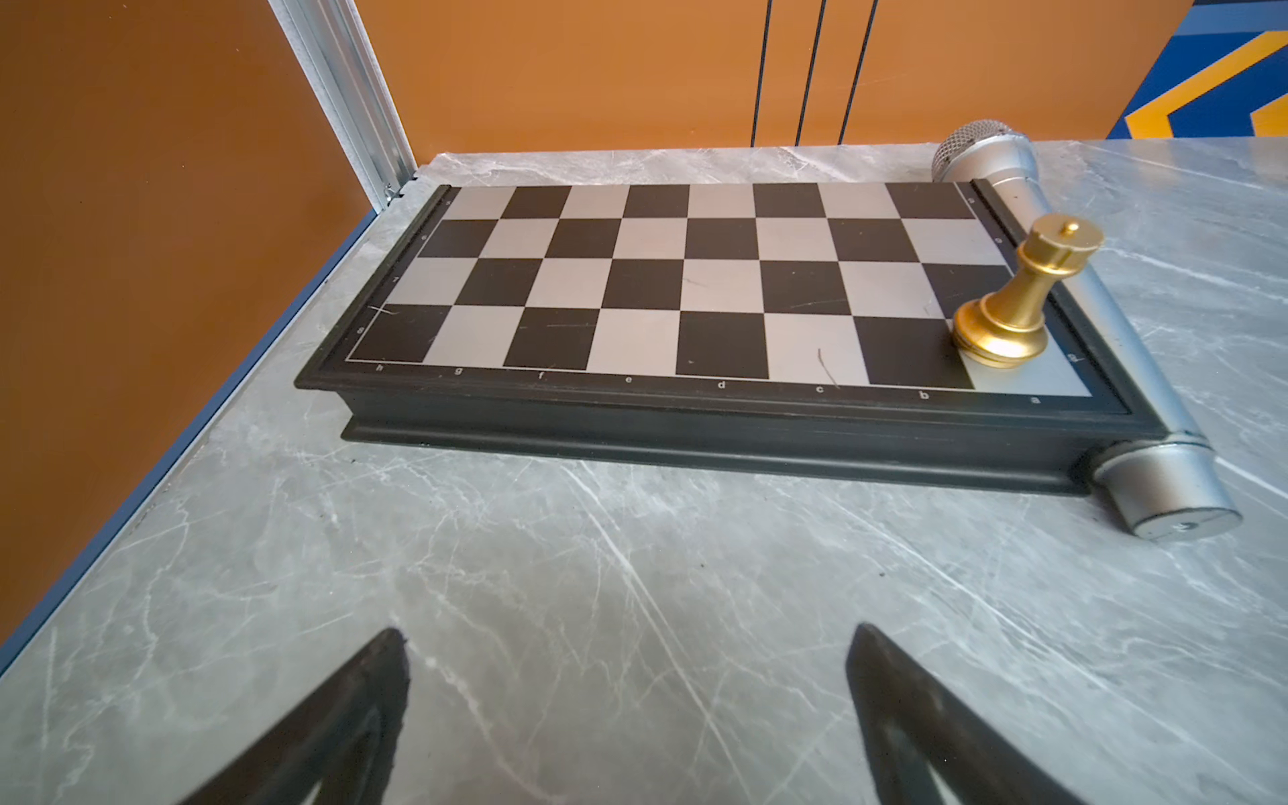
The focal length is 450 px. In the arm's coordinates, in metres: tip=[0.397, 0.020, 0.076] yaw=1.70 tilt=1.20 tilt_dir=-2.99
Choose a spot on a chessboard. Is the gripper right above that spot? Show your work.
Chessboard: pixel (655, 279)
Going straight down, the gripper lands at: (636, 713)
Error right in the image: about 0.015 m
Error up in the image: about 0.154 m
Image right, in the arm's axes = (cos(yaw), sin(yaw)) = (cos(1.70), sin(1.70)) = (-0.129, 0.992)
Image up, in the arm's axes = (-sin(yaw), cos(yaw)) = (-0.992, -0.129)
Move = error right * image right + error up * image up = 0.015 * (-0.129, 0.992) + 0.154 * (-0.992, -0.129) = (-0.155, -0.005) m
New position = tip + move = (0.397, 0.020) + (-0.155, -0.005) = (0.242, 0.015) m
Length of the move = sqrt((-0.155)^2 + (-0.005)^2) = 0.155 m
Lined up (within 0.02 m)? 0.155 >= 0.02, so no
